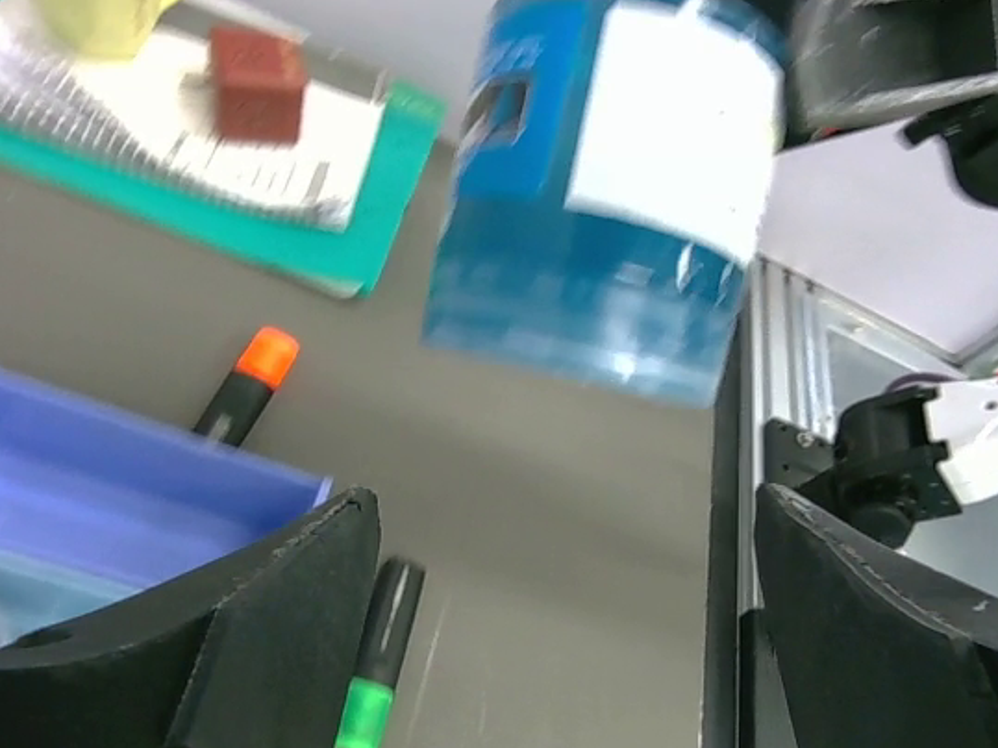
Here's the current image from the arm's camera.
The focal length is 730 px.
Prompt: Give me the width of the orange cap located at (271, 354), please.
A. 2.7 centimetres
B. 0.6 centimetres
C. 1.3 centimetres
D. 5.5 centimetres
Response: A

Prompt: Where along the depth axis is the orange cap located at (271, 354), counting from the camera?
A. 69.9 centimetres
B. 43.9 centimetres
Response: B

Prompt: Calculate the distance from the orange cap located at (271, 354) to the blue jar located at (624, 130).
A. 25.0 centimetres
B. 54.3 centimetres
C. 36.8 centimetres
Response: C

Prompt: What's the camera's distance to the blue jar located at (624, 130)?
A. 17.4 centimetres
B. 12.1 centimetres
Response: B

